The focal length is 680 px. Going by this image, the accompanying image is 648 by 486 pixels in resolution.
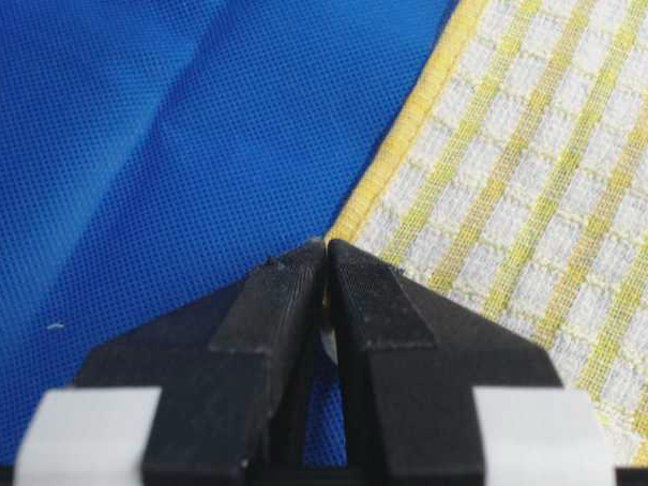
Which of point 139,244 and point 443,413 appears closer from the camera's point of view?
point 443,413

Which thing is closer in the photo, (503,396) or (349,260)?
(503,396)

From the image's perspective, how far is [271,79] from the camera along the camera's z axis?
172 millimetres

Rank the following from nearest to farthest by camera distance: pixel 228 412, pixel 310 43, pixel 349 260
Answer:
1. pixel 228 412
2. pixel 349 260
3. pixel 310 43

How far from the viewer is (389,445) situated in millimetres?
72

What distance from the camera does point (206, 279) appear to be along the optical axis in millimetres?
161

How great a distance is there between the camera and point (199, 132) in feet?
0.559

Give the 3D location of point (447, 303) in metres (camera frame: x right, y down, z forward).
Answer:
(0.021, 0.010, 0.114)

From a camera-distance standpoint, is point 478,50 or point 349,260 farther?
point 478,50

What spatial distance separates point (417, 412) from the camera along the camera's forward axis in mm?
76

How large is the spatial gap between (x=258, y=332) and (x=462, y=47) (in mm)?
110

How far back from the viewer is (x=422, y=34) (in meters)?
0.175

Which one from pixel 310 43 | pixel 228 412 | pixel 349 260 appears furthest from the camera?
pixel 310 43

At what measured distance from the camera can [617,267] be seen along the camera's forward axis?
0.160 m

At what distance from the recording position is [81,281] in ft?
0.527

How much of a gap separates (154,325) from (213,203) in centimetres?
6.8

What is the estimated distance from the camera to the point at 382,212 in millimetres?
164

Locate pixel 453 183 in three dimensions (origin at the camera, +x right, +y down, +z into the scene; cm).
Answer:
(3.1, -1.4, 16.5)

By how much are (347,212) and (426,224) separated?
0.063 feet

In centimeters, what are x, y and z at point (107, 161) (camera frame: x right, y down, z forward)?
(-5.3, -2.0, 16.6)

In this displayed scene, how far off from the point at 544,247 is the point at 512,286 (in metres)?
0.012

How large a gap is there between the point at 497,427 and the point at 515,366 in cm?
1.5
